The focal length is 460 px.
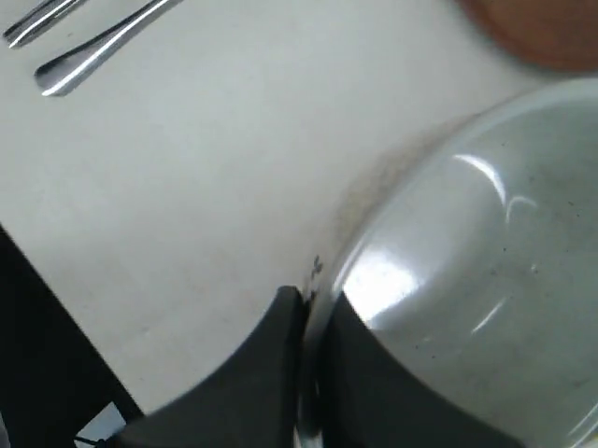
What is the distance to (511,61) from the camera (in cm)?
26.1

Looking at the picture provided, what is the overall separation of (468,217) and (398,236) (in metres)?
0.03

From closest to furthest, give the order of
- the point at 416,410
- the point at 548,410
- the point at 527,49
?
the point at 416,410 → the point at 548,410 → the point at 527,49

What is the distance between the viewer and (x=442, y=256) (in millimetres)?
162

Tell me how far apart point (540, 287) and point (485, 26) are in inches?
6.02

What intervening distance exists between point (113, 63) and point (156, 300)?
14.0 centimetres

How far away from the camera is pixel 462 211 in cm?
15.8

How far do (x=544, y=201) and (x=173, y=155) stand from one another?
193 mm

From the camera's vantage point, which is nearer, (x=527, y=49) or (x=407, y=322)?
(x=407, y=322)

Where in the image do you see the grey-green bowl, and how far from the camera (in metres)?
[467,233], 0.161 metres

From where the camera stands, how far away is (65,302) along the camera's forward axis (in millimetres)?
282

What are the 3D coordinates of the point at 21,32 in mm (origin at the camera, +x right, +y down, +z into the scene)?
(-154, -96, 259)

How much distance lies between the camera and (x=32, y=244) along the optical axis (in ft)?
0.91

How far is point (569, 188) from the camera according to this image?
0.15 meters

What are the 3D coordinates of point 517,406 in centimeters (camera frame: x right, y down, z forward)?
(7.3, 6.7, 15.4)

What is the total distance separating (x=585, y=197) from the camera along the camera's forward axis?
146 mm

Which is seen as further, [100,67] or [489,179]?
[100,67]

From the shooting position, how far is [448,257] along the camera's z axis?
6.40 inches
